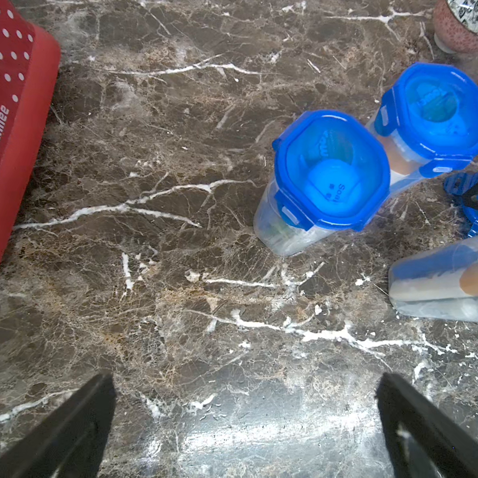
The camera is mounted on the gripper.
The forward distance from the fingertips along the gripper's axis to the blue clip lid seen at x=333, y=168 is 5.0 in.
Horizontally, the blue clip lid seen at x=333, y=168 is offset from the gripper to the right.
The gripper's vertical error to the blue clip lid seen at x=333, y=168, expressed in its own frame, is 1.8 in up.
